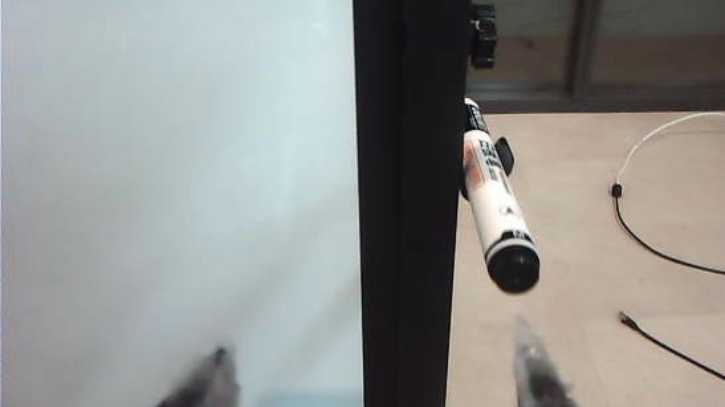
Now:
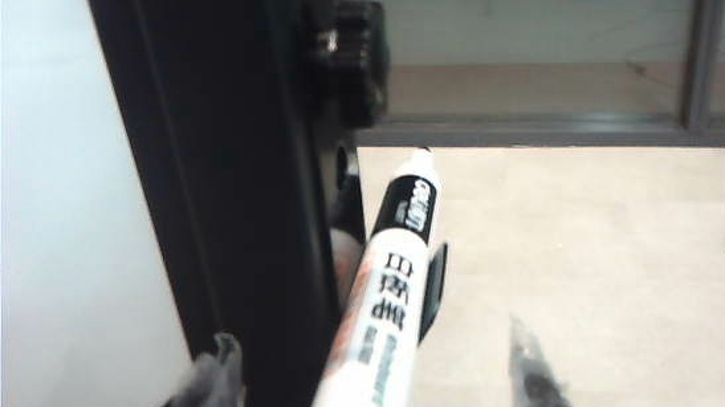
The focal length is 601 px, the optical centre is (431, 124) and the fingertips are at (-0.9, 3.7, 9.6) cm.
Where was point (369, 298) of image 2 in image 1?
[482, 158]
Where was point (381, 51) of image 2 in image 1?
[492, 29]
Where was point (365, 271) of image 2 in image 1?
[469, 148]
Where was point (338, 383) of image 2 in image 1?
[487, 188]
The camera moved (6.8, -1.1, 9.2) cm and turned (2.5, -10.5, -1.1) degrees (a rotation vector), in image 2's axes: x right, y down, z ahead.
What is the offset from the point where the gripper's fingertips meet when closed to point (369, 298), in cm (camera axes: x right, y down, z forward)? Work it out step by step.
Same point in image 1: (482, 158)
Lens distortion: small
Corrected for the turn = (482, 158) rotated by (-2.5, 10.5, 1.1) degrees = (595, 188)
Shift in x = 595 - 369 = 226 px
Pixels from centre = 595 - 431 = 164 px
Depth = (focal length · move right - pixels from centre · move ahead) / shift = (601 · 6.8 - 164 · 9.2) / 226 = (4086.8 - 1508.8) / 226 = 2578 / 226 = 11.4 cm
Right of the camera = (x - centre x) · depth / focal length = (369 - 431) · 11.4 / 601 = -1.2 cm
Down from the camera = (y - centre y) · depth / focal length = (298 - 124) · 11.4 / 601 = 3.3 cm
Offset = (right, down, depth) - fingertips = (-1.2, 3.3, 11.4) - (-0.9, 3.7, 9.6) = (-0.3, -0.4, 1.8) cm
Would closing now pinch that exact spot? no
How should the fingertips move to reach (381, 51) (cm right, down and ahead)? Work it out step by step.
Same point in image 1: (492, 29)
Lens distortion: small
Corrected for the turn = (492, 29) rotated by (-2.5, 10.5, 1.1) degrees = (608, 55)
Shift in x = 608 - 381 = 227 px
Pixels from centre = 608 - 431 = 177 px
Depth = (focal length · move right - pixels from centre · move ahead) / shift = (601 · 6.8 - 177 · 9.2) / 227 = (4086.8 - 1628.4) / 227 = 2458.4 / 227 = 10.8 cm
Right of the camera = (x - centre x) · depth / focal length = (381 - 431) · 10.8 / 601 = -0.9 cm
Down from the camera = (y - centre y) · depth / focal length = (51 - 124) · 10.8 / 601 = -1.3 cm
Offset = (right, down, depth) - fingertips = (-0.9, -1.3, 10.8) - (-0.9, 3.7, 9.6) = (0.0, -5.0, 1.2) cm
Would closing now pinch that exact spot? no
